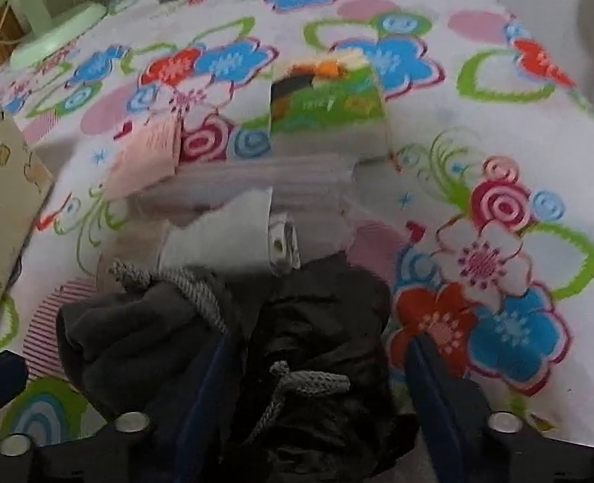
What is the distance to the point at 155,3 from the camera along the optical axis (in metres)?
0.452

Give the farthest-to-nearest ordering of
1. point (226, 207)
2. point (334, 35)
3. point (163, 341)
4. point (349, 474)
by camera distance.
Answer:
point (334, 35), point (226, 207), point (163, 341), point (349, 474)

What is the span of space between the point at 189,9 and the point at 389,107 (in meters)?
0.307

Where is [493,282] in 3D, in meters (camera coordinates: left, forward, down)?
(-0.072, 0.139, 0.015)

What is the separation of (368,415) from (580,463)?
5.6 cm

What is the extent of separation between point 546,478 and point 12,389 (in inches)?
6.75

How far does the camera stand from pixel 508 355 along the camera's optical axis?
12.1 centimetres

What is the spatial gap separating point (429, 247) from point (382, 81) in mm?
123

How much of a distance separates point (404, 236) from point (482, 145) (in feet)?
0.223

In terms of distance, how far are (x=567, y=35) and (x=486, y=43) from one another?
1.725 ft

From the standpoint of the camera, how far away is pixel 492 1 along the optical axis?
287mm

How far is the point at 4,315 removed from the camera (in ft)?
0.587

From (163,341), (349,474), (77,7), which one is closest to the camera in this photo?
(349,474)

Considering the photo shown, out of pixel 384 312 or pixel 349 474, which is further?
pixel 384 312

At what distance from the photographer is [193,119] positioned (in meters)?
0.241

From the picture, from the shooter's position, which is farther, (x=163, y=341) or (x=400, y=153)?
(x=400, y=153)

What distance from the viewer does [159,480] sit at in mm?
65

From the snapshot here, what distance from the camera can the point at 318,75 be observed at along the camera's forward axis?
0.654 feet

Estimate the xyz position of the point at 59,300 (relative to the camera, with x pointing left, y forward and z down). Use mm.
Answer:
(117, 176, 29)

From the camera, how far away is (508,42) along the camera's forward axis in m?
0.238

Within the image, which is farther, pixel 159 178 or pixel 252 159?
pixel 252 159

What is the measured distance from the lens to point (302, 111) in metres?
0.181

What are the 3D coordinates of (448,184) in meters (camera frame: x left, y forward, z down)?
(-0.066, 0.171, -0.025)
